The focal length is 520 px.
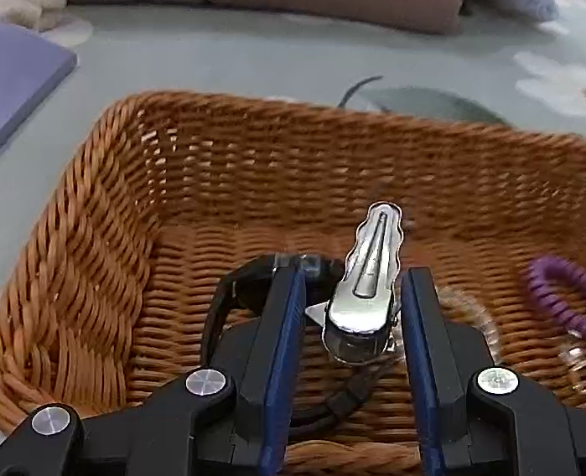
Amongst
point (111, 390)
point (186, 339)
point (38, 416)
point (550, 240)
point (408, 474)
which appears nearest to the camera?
point (38, 416)

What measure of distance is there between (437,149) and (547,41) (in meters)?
0.503

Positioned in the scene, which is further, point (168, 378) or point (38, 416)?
point (168, 378)

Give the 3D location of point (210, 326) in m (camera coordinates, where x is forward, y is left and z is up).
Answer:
(0.175, 0.029, -0.031)

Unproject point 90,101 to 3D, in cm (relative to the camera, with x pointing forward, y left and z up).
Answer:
(36.0, 15.5, 9.6)

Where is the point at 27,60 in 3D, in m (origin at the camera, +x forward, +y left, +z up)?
(0.355, 0.215, 0.129)

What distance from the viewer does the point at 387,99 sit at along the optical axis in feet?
1.367

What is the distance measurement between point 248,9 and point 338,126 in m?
0.360

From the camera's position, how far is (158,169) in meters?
0.255

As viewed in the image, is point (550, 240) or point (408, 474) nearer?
point (408, 474)

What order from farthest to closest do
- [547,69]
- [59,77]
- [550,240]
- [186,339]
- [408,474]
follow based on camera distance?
[547,69] > [59,77] > [550,240] > [186,339] > [408,474]

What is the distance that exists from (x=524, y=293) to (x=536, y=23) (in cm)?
62.1

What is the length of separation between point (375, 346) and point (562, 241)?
21.4 centimetres

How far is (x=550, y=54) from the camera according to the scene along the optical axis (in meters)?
0.578

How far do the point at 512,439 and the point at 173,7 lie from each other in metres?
0.568

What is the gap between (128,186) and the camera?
0.761ft

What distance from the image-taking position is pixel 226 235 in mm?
261

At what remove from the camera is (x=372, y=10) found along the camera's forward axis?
0.540 meters

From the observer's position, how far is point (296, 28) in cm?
51.5

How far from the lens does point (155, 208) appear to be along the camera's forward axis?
0.257 metres

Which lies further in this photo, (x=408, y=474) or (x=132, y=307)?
(x=132, y=307)

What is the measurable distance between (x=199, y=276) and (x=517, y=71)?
1.455ft

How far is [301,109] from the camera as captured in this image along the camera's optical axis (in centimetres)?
25.5
